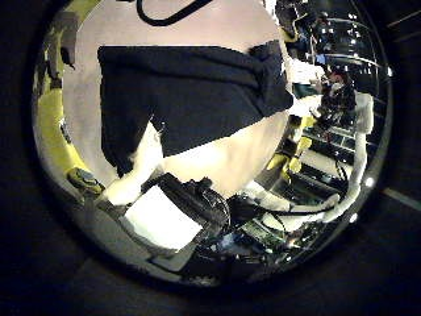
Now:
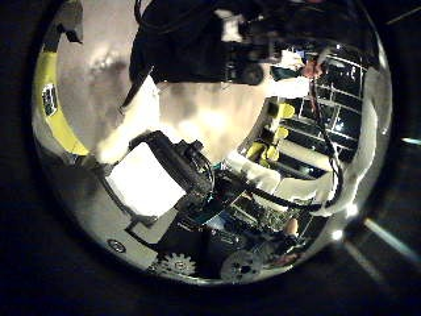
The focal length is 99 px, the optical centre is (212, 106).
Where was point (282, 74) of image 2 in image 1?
[304, 91]
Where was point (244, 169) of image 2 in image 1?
[258, 197]
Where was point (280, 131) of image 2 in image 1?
[304, 141]
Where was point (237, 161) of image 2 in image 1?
[252, 188]
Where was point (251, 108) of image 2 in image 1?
[270, 143]
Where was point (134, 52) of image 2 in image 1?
moved
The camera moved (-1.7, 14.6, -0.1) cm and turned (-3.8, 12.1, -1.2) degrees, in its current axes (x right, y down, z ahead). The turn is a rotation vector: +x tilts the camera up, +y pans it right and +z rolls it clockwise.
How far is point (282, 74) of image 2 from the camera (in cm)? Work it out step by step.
Match in image 1: (304, 91)
Lens distortion: too large to triangulate
Depth ≈ 80.3 cm
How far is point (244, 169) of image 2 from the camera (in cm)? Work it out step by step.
Match in image 1: (258, 197)
Lens distortion: too large to triangulate
Depth ≈ 45.2 cm
